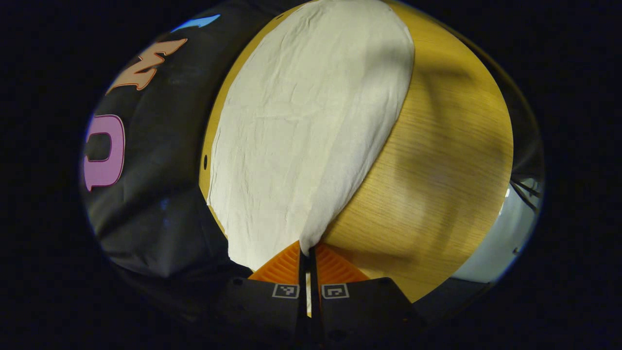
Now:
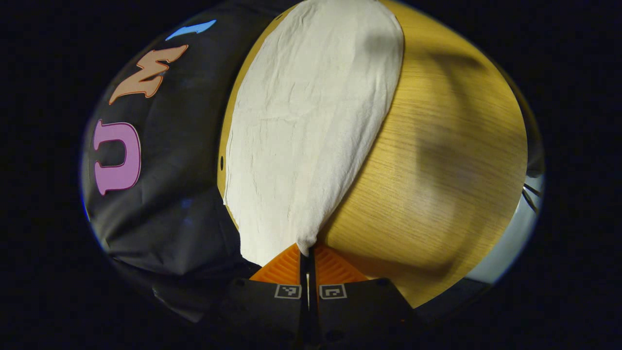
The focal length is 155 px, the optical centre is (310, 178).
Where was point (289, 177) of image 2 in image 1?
[286, 177]
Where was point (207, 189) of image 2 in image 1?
[187, 189]
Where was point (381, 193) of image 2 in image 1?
[383, 192]
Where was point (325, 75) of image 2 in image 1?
[330, 78]
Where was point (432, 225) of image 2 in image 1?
[429, 219]
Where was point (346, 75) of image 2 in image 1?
[353, 81]
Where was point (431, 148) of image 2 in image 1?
[430, 152]
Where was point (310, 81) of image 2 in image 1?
[313, 83]
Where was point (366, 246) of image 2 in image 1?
[367, 242]
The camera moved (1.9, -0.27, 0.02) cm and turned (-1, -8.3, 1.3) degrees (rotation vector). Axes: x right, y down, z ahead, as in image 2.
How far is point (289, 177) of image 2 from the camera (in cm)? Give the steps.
In image 1: (286, 177)
Lens distortion: small
Without the rotation = (286, 177) rotated by (1, 8.3, -1.3) degrees = (309, 175)
Disparity in x = 309 − 289 = 20 px
Pixels from centre = 309 − 310 = -1 px
Depth = (focal length × move right − pixels from centre × move ahead) ÷ disparity = (155 × 1.9 − (-1) × 0.02) ÷ 20 = (294.5 − (-0.02)) ÷ 20 = 294.52 ÷ 20 = 14.7 cm
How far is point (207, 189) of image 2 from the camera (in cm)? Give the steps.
In image 1: (187, 189)
Lens distortion: too large to triangulate
Depth by eye ≈ 51.0 cm
